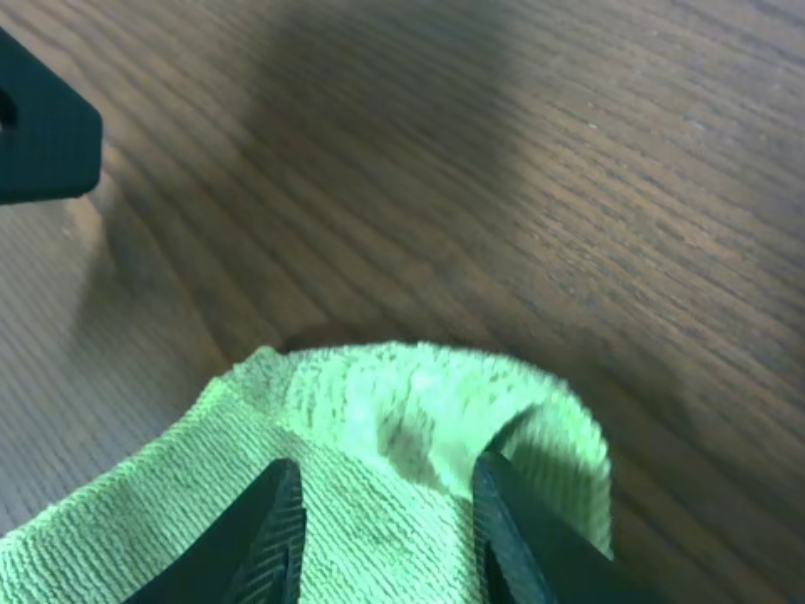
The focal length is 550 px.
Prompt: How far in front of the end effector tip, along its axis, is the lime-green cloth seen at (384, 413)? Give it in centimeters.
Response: Approximately 3.8 centimeters.

